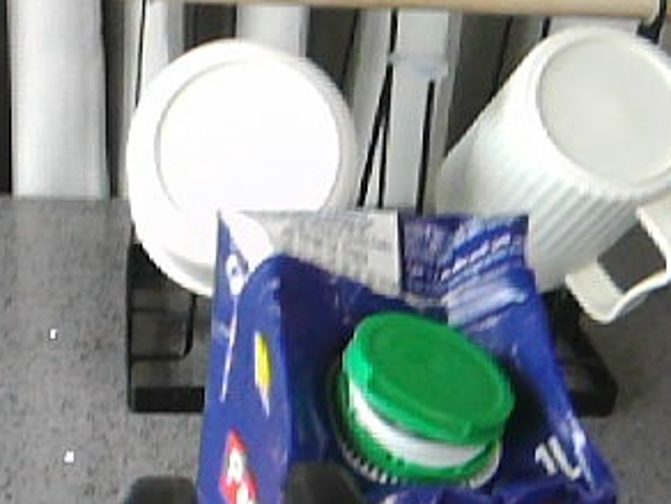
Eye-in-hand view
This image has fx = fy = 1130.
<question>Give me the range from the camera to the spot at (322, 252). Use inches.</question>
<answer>8.6in.</answer>
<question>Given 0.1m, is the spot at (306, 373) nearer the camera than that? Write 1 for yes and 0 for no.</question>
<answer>0</answer>
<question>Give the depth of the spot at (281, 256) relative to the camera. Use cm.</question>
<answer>20.9cm.</answer>
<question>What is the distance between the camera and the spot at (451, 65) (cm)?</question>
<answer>67.8cm.</answer>
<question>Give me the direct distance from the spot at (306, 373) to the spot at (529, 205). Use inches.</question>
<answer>10.7in.</answer>
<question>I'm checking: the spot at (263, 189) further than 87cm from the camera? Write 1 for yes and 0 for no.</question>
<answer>0</answer>
